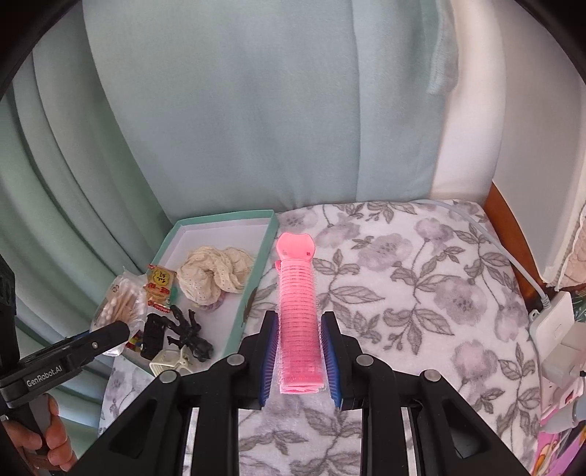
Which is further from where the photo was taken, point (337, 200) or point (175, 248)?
point (175, 248)

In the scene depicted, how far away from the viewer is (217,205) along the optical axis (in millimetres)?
390

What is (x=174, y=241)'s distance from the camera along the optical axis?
41.7 cm

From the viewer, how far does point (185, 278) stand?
0.260 meters

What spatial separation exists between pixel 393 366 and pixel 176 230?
1.470 feet

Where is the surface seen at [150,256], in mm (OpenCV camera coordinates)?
(-311, -3, 410)

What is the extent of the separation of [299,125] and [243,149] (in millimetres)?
90

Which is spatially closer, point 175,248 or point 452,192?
point 452,192

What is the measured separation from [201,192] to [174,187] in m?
0.055

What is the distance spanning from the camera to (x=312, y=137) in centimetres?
26.7

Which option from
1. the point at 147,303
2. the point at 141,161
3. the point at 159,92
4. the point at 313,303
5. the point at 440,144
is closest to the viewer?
the point at 313,303

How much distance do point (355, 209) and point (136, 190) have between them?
42.0 centimetres

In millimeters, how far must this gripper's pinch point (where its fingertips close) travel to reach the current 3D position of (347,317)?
134

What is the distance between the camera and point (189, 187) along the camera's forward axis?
1.159 ft

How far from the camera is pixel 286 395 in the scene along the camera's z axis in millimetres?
206

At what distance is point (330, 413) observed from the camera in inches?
7.20

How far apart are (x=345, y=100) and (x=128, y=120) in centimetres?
32.5

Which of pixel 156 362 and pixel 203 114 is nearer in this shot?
pixel 156 362

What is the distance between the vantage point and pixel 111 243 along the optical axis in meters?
0.313

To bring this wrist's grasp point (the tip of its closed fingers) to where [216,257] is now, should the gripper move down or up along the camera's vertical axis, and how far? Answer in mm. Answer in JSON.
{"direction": "up", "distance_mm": 37}

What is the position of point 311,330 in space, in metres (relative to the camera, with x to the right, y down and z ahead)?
(0.009, 0.041, 0.124)

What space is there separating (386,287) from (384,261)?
4.0cm

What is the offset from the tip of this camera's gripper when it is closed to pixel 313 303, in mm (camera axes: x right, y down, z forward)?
(9, -9, 6)

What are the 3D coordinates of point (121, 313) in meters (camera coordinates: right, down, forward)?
(-0.148, 0.047, 0.145)

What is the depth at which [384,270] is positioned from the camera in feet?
0.891

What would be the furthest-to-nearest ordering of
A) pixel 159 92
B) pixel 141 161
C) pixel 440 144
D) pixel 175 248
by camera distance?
1. pixel 175 248
2. pixel 141 161
3. pixel 440 144
4. pixel 159 92

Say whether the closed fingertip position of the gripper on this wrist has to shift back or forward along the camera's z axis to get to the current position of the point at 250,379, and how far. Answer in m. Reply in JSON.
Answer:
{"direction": "back", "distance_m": 0.056}
